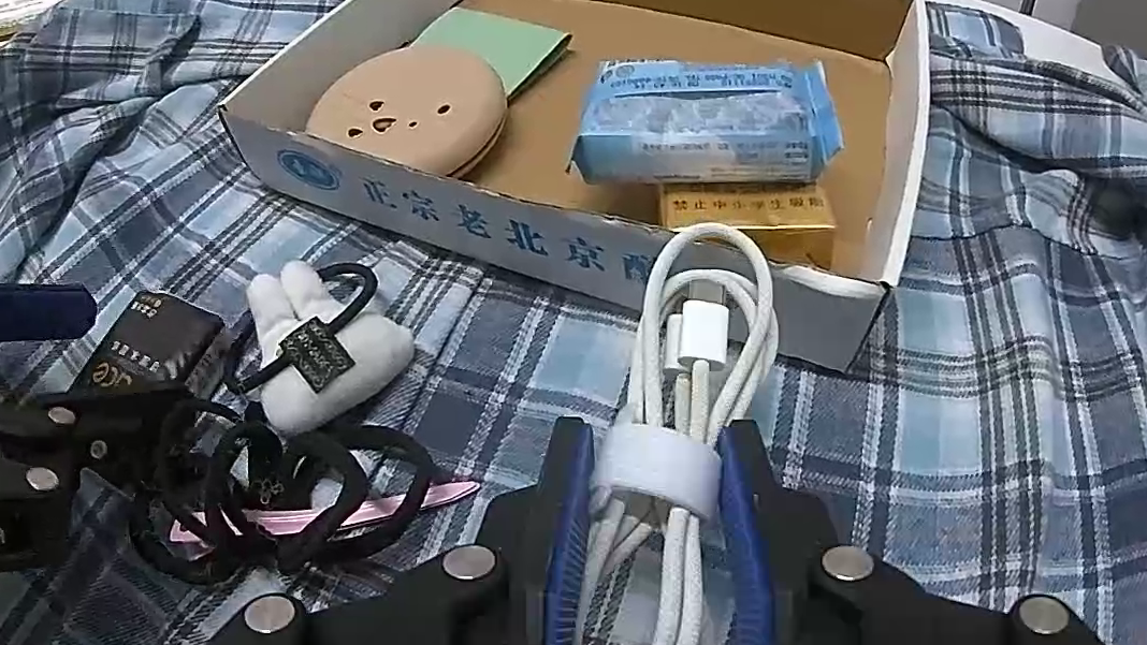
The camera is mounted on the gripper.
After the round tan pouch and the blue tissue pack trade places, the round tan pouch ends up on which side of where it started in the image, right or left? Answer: right
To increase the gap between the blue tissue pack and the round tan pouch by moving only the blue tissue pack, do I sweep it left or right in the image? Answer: right
